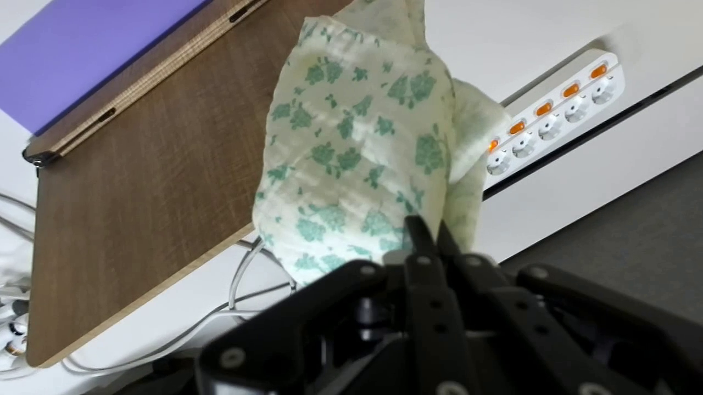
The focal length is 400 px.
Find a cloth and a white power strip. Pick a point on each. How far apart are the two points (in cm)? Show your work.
Cloth: pixel (381, 128), depth ≈ 17.4 cm
White power strip: pixel (584, 86), depth ≈ 54.4 cm
Difference in the image plane ≈ 32.3 cm
Depth difference = 54.4 - 17.4 = 37.0 cm
Straight-line distance = √(difference in the image plane² + depth difference²) = √(32.3² + 37.0²) = 49.1 cm
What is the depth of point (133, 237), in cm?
33.5
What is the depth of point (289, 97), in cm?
19.2
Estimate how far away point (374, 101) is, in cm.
17.8
